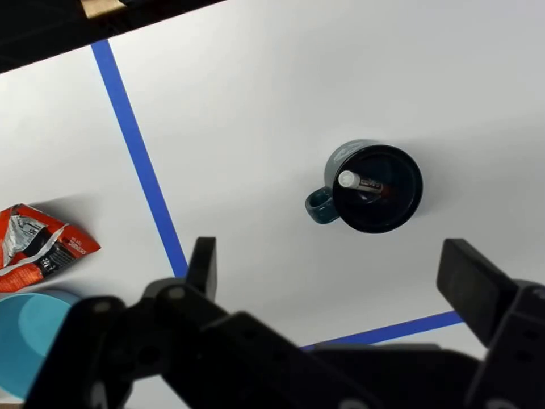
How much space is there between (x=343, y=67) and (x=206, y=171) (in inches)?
8.72

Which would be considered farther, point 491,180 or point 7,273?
point 491,180

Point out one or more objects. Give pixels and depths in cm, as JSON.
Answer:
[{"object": "marker", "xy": [363, 184], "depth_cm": 48.2}, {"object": "red packet", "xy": [14, 250], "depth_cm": 50.3}]

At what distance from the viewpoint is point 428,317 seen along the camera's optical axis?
63.9 cm

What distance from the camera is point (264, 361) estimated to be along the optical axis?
3.27 inches

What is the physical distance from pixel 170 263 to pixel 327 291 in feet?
0.774

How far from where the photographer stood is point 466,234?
603 mm

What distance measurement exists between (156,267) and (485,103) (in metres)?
0.496

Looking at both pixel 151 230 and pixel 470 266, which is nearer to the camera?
pixel 470 266

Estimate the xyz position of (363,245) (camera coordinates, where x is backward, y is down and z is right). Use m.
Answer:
(-0.602, 0.058, 0.129)

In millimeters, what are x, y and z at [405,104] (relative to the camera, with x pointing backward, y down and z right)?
(-547, -129, 170)

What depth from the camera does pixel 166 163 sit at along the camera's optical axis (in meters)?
0.557

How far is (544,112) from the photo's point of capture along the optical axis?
0.559m

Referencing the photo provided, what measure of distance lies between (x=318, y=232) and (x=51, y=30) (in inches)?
47.82

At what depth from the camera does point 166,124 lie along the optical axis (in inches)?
21.32

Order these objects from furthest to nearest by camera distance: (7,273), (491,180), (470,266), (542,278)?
1. (542,278)
2. (491,180)
3. (7,273)
4. (470,266)

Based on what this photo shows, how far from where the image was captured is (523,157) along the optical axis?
0.575m

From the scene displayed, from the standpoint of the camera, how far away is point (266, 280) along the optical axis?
24.15 inches
